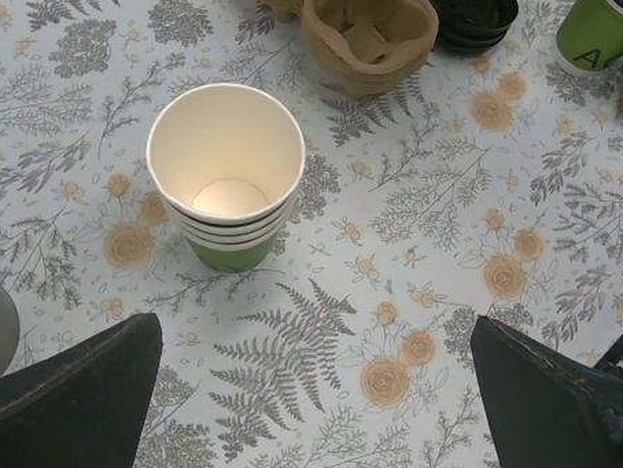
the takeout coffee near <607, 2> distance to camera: 47.8cm
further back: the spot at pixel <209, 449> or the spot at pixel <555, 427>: the spot at pixel <209, 449>
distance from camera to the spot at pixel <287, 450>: 40.5cm
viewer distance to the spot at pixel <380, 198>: 49.0cm
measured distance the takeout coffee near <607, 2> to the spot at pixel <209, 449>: 50.6cm
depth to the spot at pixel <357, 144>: 50.6cm
